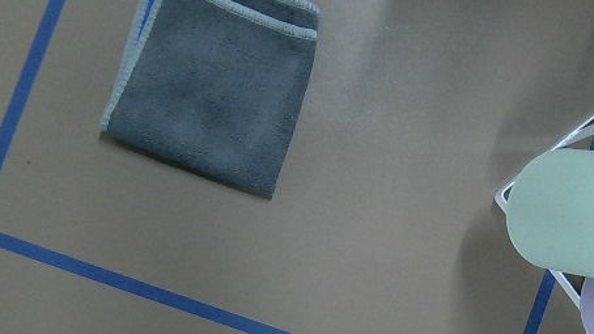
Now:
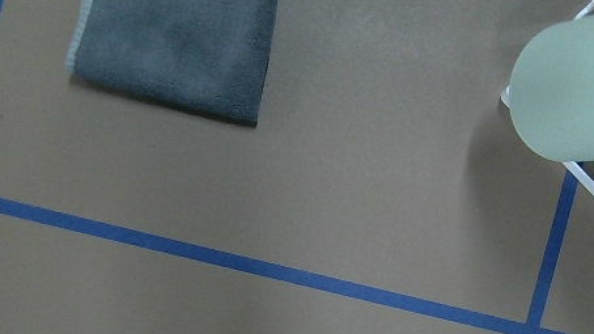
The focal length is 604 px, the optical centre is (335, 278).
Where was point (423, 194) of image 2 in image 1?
[417, 277]
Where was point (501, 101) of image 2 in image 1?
[495, 202]
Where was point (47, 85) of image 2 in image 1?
[77, 138]
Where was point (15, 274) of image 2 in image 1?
[22, 312]
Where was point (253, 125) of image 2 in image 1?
[269, 197]
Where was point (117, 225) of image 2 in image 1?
[128, 276]
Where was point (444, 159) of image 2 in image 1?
[439, 247]
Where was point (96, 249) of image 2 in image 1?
[104, 296]
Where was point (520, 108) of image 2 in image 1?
[515, 219]
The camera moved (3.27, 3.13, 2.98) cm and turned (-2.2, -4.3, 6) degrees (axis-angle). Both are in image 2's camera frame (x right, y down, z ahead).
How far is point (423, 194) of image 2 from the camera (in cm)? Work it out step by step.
Same point in image 1: (417, 277)
Lens distortion: small
With the camera's turn undone = (417, 277) rotated by (2.2, 4.3, -6) degrees = (462, 243)
Shift in y = 243 - 194 = 49 px
Pixels from centre = 243 - 278 = -35 px
Depth = (focal length · move down - pixels from centre · move ahead) / shift = (604 · 3.13 - (-35) · 2.98) / 49 = (1890.52 - (-104.3)) / 49 = 1994.82 / 49 = 40.7 cm
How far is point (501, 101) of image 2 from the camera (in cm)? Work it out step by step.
Same point in image 1: (495, 202)
Lens distortion: small
With the camera's turn undone = (495, 202) rotated by (2.2, 4.3, -6) degrees = (535, 157)
Shift in y = 157 - 101 = 56 px
Pixels from centre = 157 - 278 = -121 px
Depth = (focal length · move down - pixels from centre · move ahead) / shift = (604 · 3.13 - (-121) · 2.98) / 56 = (1890.52 - (-360.58)) / 56 = 2251.1 / 56 = 40.2 cm
